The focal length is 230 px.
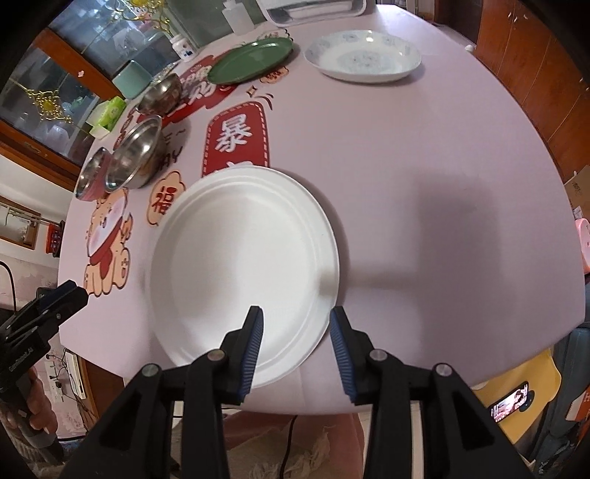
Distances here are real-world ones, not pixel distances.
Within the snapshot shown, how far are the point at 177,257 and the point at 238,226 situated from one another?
0.303ft

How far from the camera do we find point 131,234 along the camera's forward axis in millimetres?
286

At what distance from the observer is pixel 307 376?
18.0 centimetres

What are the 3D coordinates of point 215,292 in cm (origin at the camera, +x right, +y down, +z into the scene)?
(-8.4, 4.1, 22.1)

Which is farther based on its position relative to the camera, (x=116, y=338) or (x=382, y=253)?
(x=116, y=338)

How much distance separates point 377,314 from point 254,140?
242mm

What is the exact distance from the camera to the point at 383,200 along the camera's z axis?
0.647 ft

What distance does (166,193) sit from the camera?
0.280 meters

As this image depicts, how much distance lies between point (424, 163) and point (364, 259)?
0.123 m

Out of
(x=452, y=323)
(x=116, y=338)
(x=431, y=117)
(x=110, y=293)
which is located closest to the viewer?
(x=452, y=323)

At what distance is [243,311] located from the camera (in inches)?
8.14

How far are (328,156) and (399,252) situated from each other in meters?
0.124

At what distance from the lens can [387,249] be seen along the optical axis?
187mm

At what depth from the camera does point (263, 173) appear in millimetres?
218

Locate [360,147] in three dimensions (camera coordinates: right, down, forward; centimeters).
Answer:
(6.9, -11.3, 21.6)

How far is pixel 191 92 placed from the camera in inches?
13.59

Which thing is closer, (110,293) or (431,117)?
(431,117)
